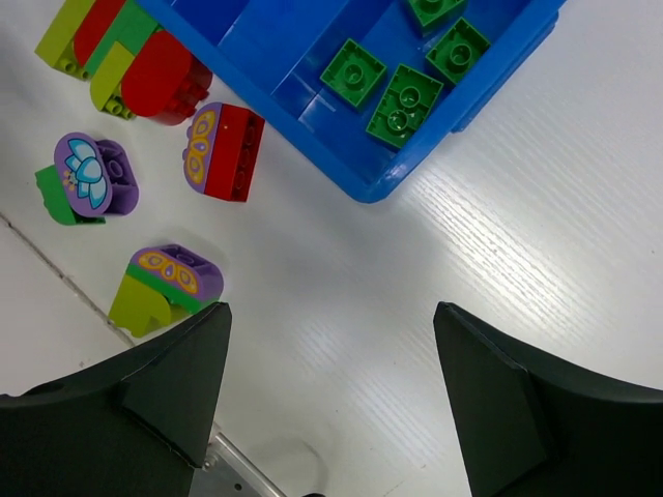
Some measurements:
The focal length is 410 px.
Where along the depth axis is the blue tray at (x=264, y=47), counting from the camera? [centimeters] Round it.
It's roughly 29 cm from the lens.
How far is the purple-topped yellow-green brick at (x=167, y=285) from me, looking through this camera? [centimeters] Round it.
The depth is 29 cm.
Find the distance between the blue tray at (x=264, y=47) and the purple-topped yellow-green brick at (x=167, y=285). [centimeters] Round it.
~18 cm
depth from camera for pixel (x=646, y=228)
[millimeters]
Roughly 263 mm.
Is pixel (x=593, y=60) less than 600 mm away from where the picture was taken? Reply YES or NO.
YES
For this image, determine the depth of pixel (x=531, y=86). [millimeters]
It's about 267 mm away.
